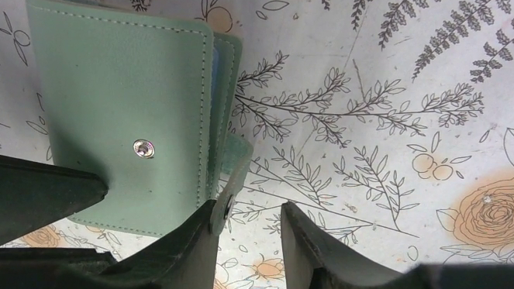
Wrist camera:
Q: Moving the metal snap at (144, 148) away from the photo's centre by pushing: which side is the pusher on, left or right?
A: Right.
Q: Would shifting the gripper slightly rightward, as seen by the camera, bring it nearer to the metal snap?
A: No.
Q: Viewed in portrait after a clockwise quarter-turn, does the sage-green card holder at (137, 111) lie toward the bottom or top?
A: Top.
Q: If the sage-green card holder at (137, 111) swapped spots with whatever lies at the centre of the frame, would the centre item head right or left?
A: Left.
